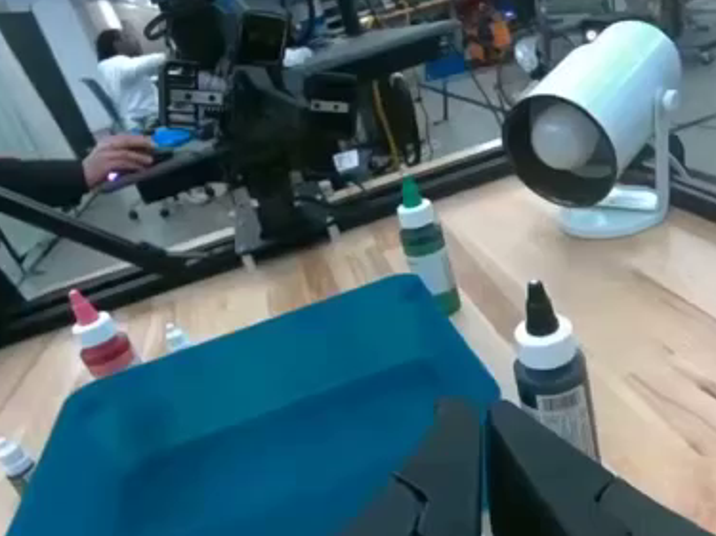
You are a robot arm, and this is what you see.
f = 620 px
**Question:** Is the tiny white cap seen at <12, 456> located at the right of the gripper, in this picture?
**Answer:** no

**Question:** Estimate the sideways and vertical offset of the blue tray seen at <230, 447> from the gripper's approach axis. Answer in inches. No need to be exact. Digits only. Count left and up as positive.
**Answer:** [+6, -7]

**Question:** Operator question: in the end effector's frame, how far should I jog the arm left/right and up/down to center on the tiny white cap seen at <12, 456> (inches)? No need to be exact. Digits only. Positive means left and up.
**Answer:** [+12, -7]

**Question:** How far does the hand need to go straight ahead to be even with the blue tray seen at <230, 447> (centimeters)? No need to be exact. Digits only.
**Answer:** 28

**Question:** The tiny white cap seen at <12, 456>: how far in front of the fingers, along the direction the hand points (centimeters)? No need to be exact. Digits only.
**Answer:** 27

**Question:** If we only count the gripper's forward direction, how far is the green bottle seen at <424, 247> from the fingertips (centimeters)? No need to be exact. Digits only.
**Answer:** 38

